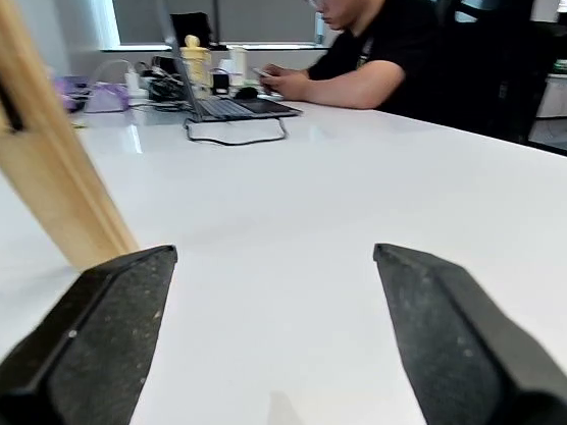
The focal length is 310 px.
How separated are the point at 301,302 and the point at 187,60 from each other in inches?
41.10

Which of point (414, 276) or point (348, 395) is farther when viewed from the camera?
point (348, 395)

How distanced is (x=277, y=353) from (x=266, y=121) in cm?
61.7

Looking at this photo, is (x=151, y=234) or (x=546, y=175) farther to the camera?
(x=546, y=175)

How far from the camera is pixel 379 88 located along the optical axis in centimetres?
80.6

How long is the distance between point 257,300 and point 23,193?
13.1 cm

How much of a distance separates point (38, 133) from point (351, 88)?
80.1cm

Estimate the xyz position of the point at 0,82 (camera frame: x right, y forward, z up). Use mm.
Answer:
(-113, 126, 52)

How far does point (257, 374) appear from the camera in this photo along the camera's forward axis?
0.130 meters

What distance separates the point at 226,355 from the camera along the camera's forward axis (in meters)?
0.140

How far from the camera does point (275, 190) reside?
1.088 feet

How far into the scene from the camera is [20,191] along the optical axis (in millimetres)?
155

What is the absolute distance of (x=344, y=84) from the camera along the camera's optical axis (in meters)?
0.849

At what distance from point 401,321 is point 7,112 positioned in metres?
0.170

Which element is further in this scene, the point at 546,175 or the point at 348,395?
the point at 546,175

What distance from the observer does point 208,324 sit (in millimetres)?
158

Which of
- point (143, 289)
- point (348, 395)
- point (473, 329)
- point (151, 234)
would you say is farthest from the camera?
point (151, 234)

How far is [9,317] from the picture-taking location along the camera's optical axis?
0.528ft

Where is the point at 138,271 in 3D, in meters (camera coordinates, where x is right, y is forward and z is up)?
(-0.037, 0.078, -0.015)

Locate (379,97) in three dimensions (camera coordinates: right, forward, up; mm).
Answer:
(247, 816, 294)

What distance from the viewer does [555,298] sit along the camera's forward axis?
176 mm

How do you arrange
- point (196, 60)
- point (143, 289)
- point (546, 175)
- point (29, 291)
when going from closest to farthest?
point (143, 289)
point (29, 291)
point (546, 175)
point (196, 60)

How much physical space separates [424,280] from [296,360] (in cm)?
8.9
